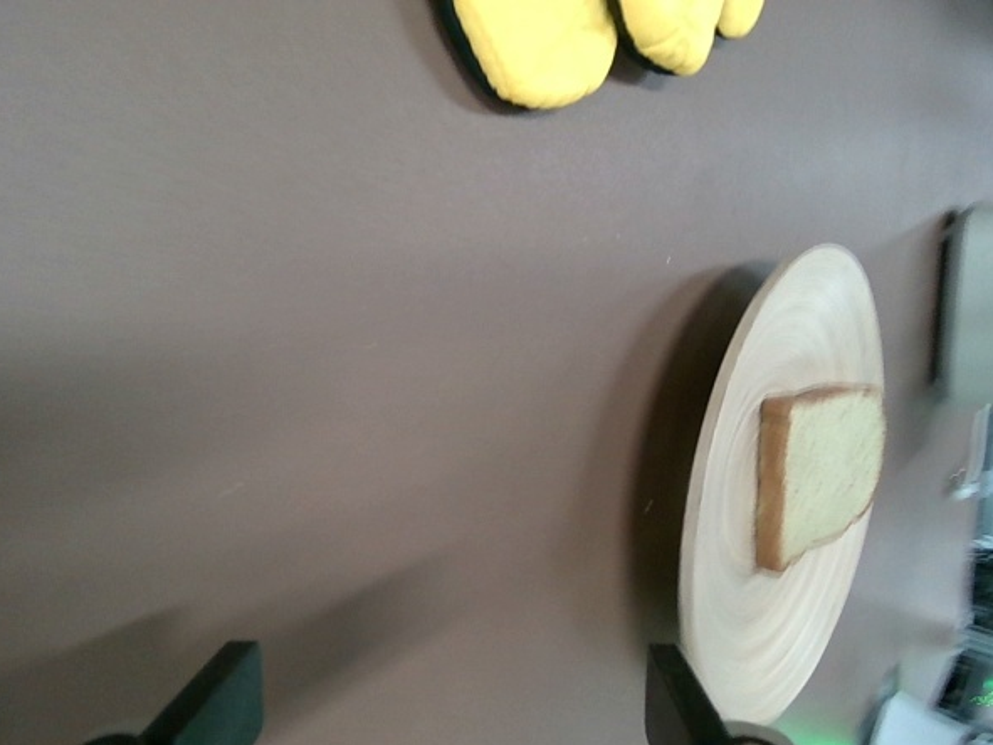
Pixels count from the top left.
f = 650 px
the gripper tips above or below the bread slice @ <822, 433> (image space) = below
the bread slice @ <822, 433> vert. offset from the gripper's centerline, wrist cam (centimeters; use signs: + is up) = 3
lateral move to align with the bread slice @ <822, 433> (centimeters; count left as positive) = -20
